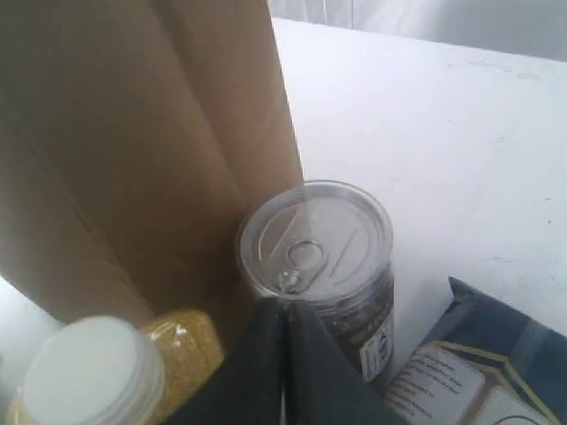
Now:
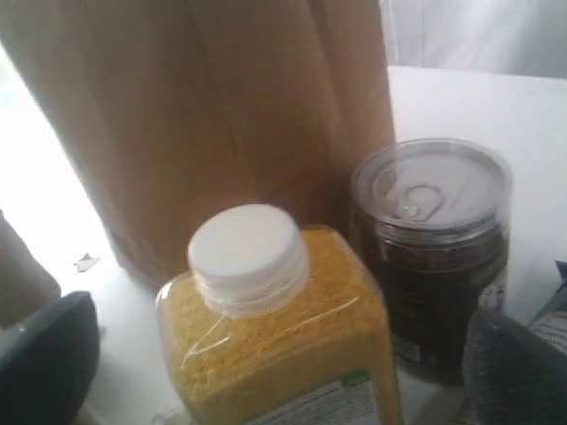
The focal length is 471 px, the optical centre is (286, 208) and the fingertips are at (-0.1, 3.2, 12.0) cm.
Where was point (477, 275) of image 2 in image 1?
[357, 334]
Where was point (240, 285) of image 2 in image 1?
out of view
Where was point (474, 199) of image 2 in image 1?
[356, 262]
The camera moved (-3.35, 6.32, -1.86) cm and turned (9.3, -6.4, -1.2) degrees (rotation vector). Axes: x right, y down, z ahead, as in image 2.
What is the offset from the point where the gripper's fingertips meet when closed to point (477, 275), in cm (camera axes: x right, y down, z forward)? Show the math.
Same point in image 1: (357, 334)
Lens distortion: small
Without the rotation = (357, 334) rotated by (-9.3, 6.4, 1.2) degrees = (414, 427)
Parallax in y = 427 - 275 = 152 px
Pixels from centre = 427 - 208 = 219 px
Depth = (focal length * move down - pixels from centre * move ahead) / parallax = (471 * 6.32 - 219 * (-1.86)) / 152 = (2976.72 - (-407.34)) / 152 = 3384.06 / 152 = 22.3 cm
Right of the camera = (x - centre x) * depth / focal length = (477 - 286) * 22.3 / 471 = 9.0 cm
Down from the camera = (y - centre y) * depth / focal length = (275 - 208) * 22.3 / 471 = 3.2 cm
Offset = (right, down, depth) - fingertips = (9.0, 3.2, 22.3) - (-0.1, 3.2, 12.0) = (9.1, 0.0, 10.3) cm
Between the fingers? no
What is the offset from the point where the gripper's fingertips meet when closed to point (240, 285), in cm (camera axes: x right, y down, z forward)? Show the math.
Same point in image 1: out of view, so can't triangulate
Estimated depth: about 15.2 cm
Right of the camera = (x - centre x) * depth / focal length = (240 - 286) * 15.2 / 471 = -1.5 cm
Down from the camera = (y - centre y) * depth / focal length = (285 - 208) * 15.2 / 471 = 2.5 cm
Offset = (right, down, depth) - fingertips = (-1.5, 2.5, 15.2) - (-0.1, 3.2, 12.0) = (-1.4, -0.7, 3.2) cm
Between the fingers? no
